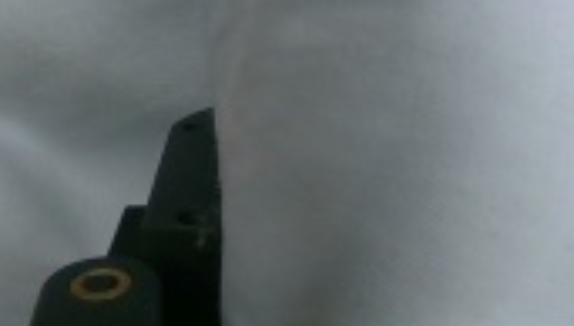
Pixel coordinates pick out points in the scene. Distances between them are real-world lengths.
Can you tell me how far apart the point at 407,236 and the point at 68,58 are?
0.075 meters

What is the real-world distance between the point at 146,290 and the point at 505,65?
0.043 meters

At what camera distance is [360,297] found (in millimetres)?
63

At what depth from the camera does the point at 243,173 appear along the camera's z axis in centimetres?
7.3

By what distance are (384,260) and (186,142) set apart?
49 mm

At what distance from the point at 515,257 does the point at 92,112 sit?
0.080 meters

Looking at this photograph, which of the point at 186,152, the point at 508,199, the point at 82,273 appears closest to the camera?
the point at 508,199

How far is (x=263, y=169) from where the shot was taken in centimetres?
7.1

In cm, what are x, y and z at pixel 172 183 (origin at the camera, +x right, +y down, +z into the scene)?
(-1.5, 0.3, 9.6)

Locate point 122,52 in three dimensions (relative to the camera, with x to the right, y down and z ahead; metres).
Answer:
(-0.027, -0.018, 0.118)

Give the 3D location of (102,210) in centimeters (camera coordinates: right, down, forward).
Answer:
(-3.1, 0.8, 12.3)

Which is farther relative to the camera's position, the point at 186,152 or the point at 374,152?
the point at 186,152

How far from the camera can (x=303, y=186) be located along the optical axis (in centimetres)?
6.7

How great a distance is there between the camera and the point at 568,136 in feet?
0.204

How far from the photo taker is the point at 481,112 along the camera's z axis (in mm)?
61

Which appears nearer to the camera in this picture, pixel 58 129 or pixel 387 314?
pixel 387 314

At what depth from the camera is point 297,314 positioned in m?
0.066

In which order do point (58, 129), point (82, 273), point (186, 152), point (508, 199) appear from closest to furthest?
point (508, 199), point (82, 273), point (186, 152), point (58, 129)

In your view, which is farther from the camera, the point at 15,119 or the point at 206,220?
the point at 15,119

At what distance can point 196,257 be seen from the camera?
0.086m

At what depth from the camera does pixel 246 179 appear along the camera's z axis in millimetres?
73

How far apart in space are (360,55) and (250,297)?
0.025 metres
